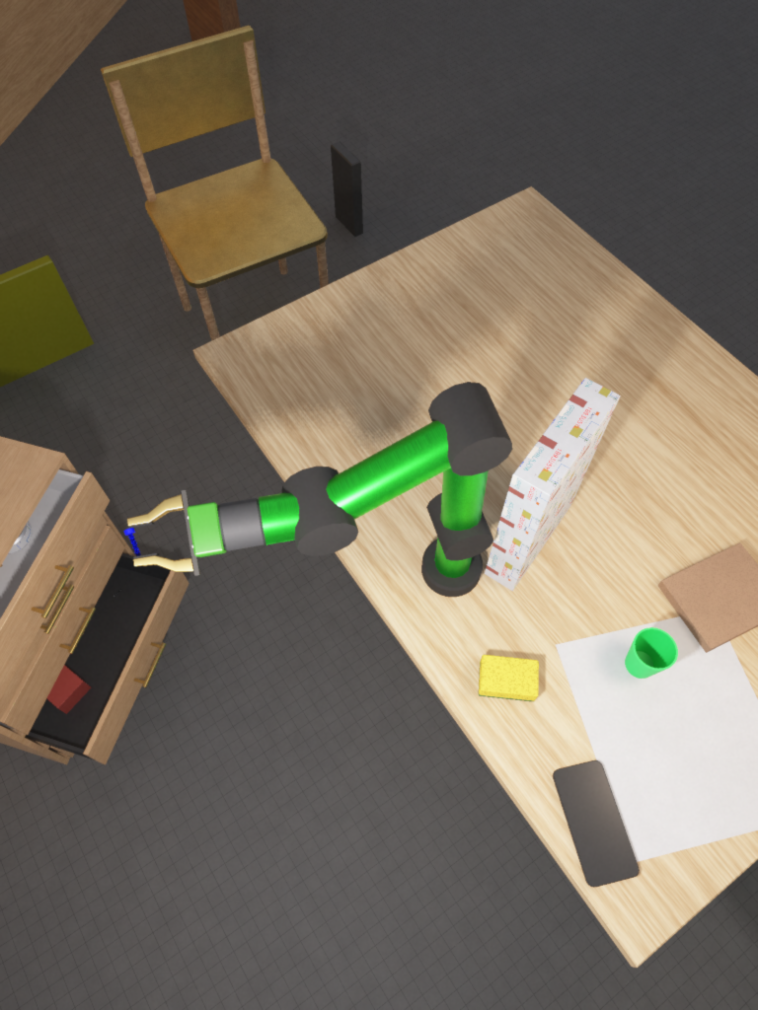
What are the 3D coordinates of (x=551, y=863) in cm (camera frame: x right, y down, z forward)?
(40.9, 85.3, 174.1)

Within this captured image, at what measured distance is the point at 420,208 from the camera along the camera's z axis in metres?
2.88

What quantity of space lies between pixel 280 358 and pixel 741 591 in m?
0.94

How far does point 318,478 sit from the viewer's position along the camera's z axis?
875 mm

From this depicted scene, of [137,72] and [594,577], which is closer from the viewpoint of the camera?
[594,577]

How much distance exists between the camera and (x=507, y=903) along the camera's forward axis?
5.580 ft

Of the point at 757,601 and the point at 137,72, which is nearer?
the point at 757,601

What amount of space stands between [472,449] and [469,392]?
0.07 m

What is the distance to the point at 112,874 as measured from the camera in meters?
1.74

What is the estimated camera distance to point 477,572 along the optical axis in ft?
3.91

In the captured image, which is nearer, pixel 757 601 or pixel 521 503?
pixel 521 503

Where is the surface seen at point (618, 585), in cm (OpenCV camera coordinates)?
(39.7, 13.3, 121.5)

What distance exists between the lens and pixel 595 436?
1022 mm

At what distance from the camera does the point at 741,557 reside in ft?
3.98

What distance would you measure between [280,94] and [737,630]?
3.09 metres

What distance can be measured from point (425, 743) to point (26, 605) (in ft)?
3.34

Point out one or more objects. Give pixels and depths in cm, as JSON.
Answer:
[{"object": "phone", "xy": [595, 824], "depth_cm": 102.8}]

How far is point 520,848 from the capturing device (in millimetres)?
1758
